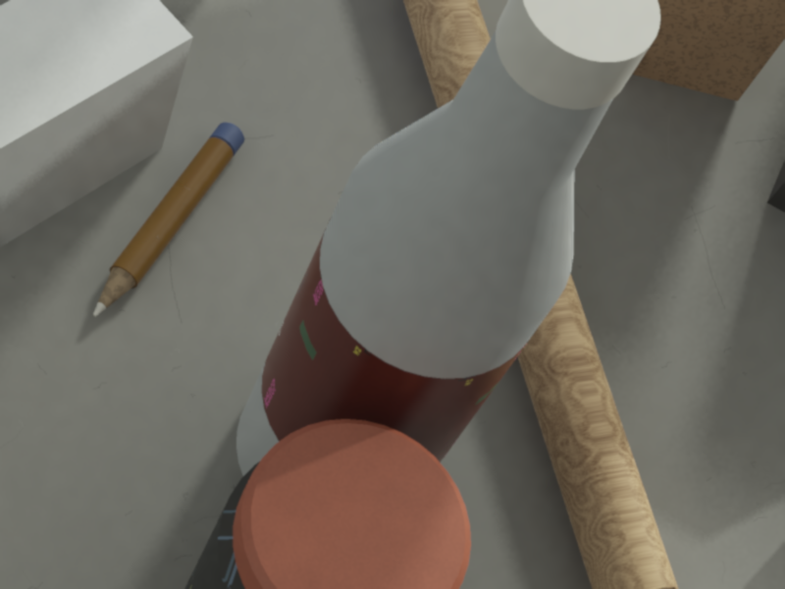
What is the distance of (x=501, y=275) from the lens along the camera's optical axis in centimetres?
41.7

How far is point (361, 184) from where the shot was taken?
1.416 ft

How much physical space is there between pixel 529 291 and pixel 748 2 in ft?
0.78

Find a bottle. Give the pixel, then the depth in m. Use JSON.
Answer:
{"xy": [450, 237], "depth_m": 0.410}

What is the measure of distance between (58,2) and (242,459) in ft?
0.49

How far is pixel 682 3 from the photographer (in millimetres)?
626

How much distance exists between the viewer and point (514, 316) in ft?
1.41

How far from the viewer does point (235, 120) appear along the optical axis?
608 millimetres

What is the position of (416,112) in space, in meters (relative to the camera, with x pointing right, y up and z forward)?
(0.008, 0.064, 0.630)

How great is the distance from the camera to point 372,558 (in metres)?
0.43

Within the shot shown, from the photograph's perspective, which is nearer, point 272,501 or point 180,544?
point 272,501

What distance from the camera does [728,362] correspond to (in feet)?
2.01

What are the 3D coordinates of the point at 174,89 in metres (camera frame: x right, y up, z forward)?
(-0.069, 0.064, 0.563)

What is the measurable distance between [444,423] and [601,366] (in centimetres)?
11.4

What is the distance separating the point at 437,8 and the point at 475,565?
197 millimetres

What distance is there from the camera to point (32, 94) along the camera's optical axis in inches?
20.37

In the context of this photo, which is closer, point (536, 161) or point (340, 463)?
point (536, 161)

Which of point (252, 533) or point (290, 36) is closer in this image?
point (252, 533)
